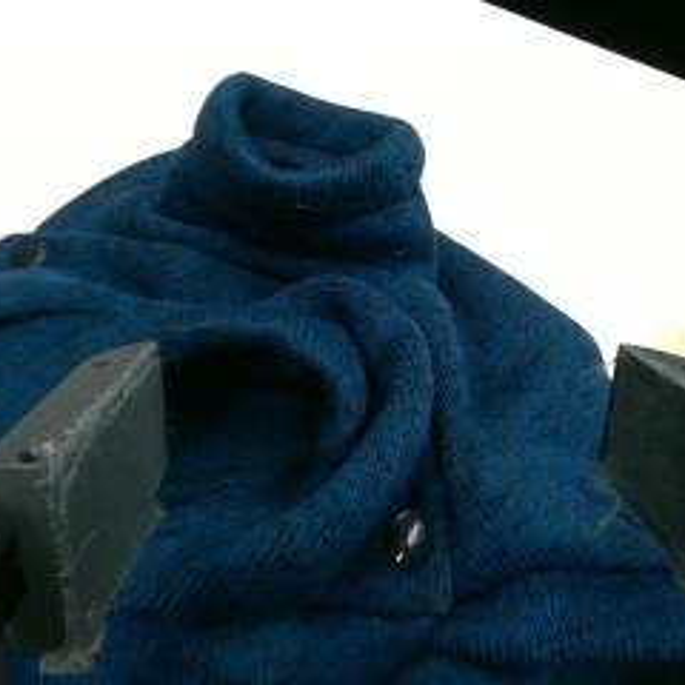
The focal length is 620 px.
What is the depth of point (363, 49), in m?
0.301
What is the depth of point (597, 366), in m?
0.188
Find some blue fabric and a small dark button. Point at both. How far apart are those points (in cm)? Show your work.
Blue fabric: at (386, 386), depth ≈ 13.9 cm
Small dark button: at (409, 535), depth ≈ 13.3 cm
Offset in the image plane ≈ 3.2 cm
Depth offset = 13.9 - 13.3 = 0.6 cm
Distance = sqrt(offset in the image plane^2 + depth offset^2) = sqrt(3.2^2 + 0.6^2) = 3.3 cm
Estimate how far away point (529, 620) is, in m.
0.130
